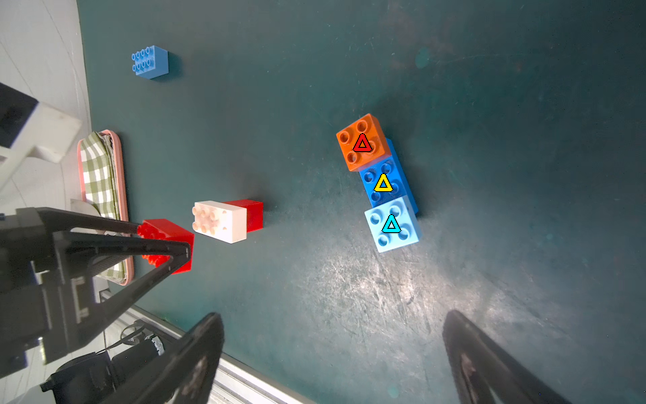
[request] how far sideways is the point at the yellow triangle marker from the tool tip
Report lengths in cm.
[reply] Right 4.8 centimetres
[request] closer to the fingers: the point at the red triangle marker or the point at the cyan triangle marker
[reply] The point at the cyan triangle marker
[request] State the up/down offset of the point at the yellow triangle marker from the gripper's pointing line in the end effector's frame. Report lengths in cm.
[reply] Up 1.5 centimetres
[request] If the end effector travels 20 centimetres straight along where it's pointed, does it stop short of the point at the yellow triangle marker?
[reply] Nope
